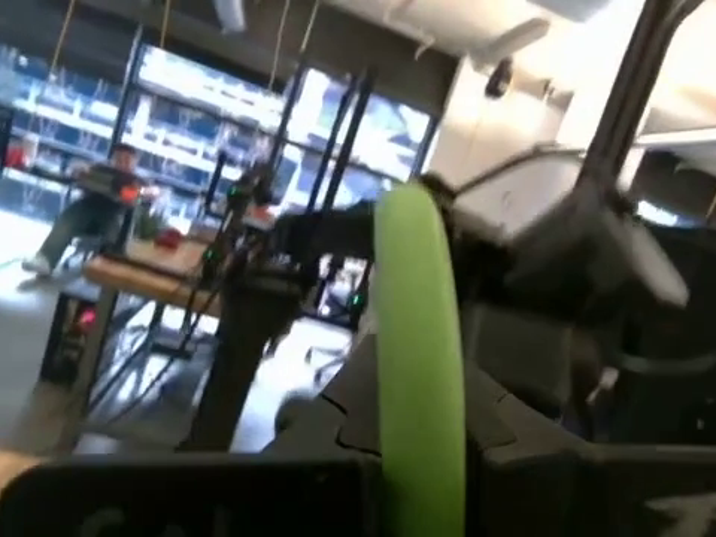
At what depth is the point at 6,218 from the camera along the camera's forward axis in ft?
12.753

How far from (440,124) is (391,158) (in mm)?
555

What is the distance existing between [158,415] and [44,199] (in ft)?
8.653

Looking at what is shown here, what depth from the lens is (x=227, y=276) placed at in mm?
502

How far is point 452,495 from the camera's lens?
60 millimetres

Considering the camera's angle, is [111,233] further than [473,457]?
Yes

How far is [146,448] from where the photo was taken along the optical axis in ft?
6.559

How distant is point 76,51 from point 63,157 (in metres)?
0.863

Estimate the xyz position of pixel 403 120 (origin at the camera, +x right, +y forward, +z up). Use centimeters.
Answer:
(42.3, 452.5, 138.3)

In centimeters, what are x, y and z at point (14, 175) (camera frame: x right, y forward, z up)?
(-275.2, 379.9, 74.6)

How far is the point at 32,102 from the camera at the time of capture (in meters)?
3.841

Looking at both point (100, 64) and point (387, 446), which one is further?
point (100, 64)

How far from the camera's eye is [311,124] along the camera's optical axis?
13.887 ft

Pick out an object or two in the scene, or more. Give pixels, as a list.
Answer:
- thick green strand (419, 343)

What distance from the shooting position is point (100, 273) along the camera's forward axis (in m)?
1.715

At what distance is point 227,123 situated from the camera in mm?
4173

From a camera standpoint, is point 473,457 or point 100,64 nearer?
point 473,457

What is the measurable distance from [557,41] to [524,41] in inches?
10.78
